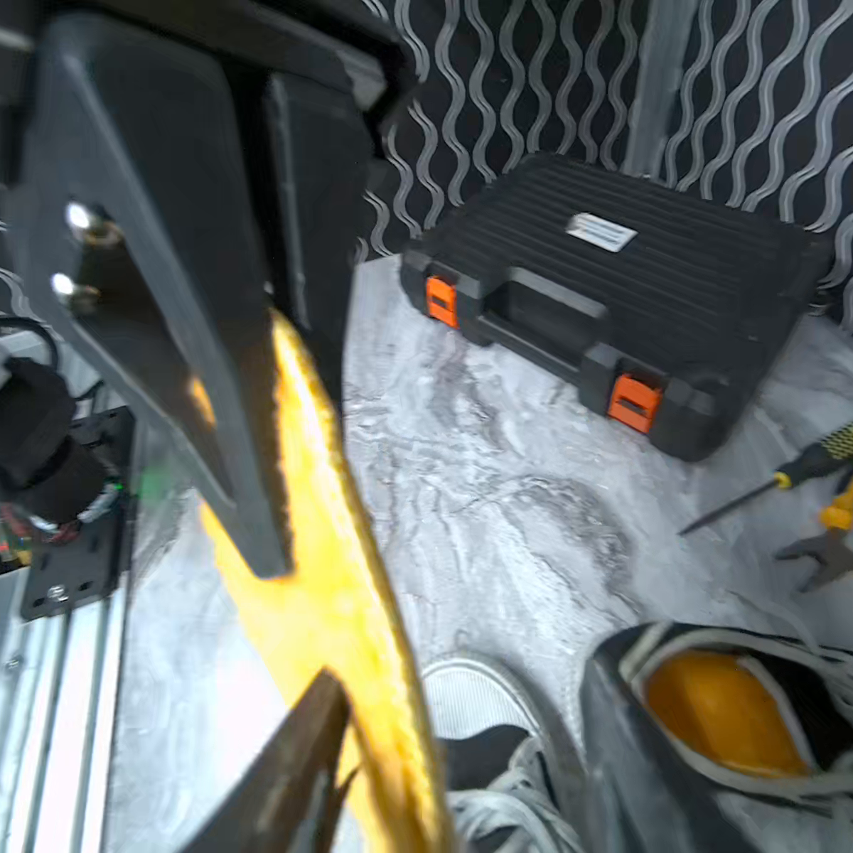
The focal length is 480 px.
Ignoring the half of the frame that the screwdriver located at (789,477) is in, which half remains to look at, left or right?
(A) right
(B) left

(B) left

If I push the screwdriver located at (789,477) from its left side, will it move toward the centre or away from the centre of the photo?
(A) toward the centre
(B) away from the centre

(B) away from the centre

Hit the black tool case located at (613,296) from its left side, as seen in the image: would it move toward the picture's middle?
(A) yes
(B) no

(B) no

